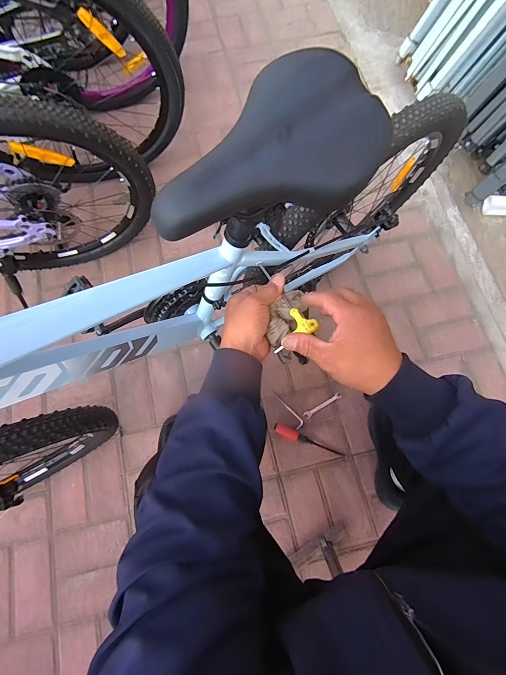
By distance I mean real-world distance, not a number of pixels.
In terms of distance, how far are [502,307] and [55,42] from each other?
1461mm

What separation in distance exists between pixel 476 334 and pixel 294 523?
742 mm

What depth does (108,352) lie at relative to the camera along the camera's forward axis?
430 mm

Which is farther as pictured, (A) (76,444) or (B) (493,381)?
(B) (493,381)

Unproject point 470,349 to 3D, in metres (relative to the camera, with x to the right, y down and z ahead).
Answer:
(0.625, 0.033, 0.908)

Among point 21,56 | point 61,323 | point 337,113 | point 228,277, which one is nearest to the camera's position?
point 337,113

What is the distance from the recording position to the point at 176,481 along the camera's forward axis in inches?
11.77

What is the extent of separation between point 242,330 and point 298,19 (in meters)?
1.483

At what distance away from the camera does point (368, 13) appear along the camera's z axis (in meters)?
1.223

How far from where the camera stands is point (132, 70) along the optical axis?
104.6cm

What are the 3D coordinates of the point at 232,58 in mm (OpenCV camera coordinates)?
(-76, -1056, 1194)

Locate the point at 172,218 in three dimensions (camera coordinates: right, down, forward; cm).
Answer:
(-7.3, -10.7, 28.5)

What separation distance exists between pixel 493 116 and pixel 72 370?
1.190 m

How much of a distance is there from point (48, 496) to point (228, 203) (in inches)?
36.55

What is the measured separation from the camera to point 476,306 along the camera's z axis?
0.953 metres

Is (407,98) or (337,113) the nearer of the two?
(337,113)

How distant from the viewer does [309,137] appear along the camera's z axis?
0.941ft

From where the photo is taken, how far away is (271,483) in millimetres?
830

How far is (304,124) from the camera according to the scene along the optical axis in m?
0.287

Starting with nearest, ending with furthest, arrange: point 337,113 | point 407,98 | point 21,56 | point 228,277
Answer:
point 337,113
point 228,277
point 21,56
point 407,98

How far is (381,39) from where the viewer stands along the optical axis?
3.898 feet

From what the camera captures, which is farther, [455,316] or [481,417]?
[455,316]

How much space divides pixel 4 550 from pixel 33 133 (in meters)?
0.961
